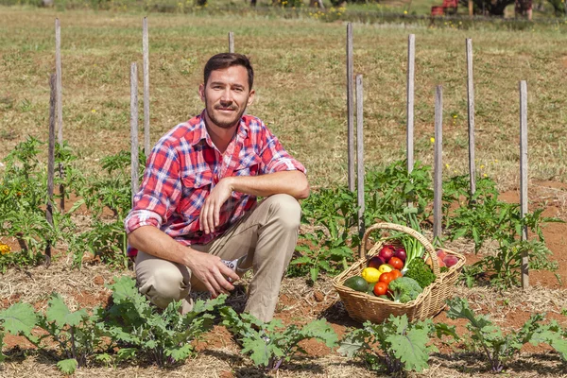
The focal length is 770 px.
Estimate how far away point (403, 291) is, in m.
3.758
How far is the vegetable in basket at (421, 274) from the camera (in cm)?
392.6
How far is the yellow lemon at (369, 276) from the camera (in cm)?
395.7
